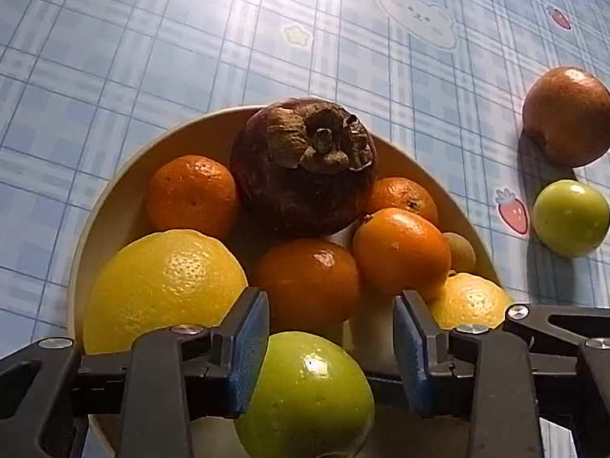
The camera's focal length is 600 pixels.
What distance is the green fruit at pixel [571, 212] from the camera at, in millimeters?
322
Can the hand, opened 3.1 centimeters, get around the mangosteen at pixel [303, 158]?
No
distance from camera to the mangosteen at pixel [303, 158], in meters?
0.219
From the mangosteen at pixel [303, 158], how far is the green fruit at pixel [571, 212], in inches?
7.2
